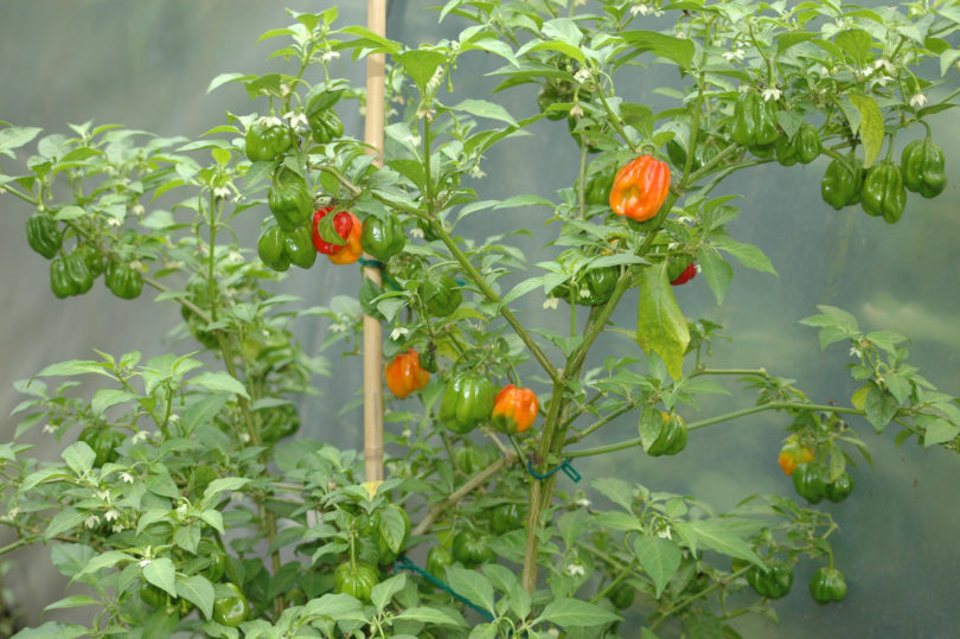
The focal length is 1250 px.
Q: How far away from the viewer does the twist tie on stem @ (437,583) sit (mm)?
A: Roughly 1086 millimetres.
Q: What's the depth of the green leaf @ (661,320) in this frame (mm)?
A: Roughly 917 millimetres.
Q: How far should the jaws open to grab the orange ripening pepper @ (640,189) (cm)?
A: Roughly 4.7 centimetres.
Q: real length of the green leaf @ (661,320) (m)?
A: Roughly 0.085 metres.
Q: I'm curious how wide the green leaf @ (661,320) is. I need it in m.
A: Roughly 0.035 metres.
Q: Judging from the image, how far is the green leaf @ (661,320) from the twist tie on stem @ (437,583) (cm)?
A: Roughly 33.1 centimetres.
